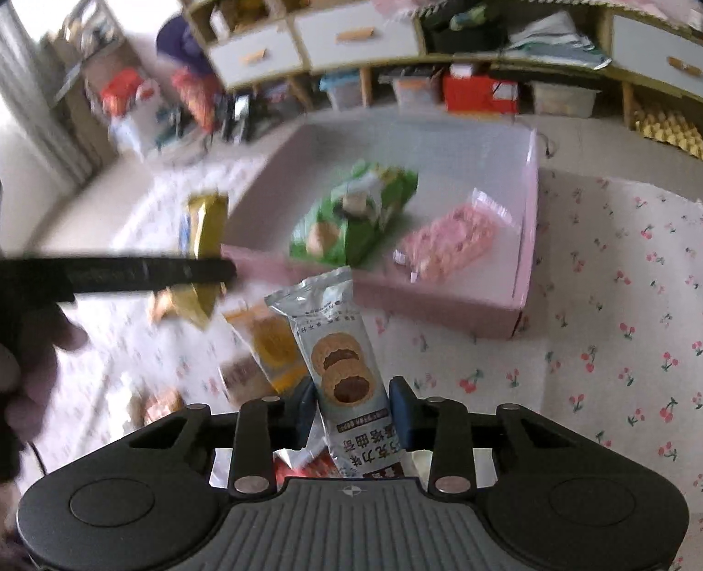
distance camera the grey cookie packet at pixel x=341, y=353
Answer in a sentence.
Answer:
It's 122 mm away.
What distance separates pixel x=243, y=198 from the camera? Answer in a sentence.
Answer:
Its depth is about 299 mm.
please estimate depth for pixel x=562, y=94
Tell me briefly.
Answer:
Roughly 746 mm.
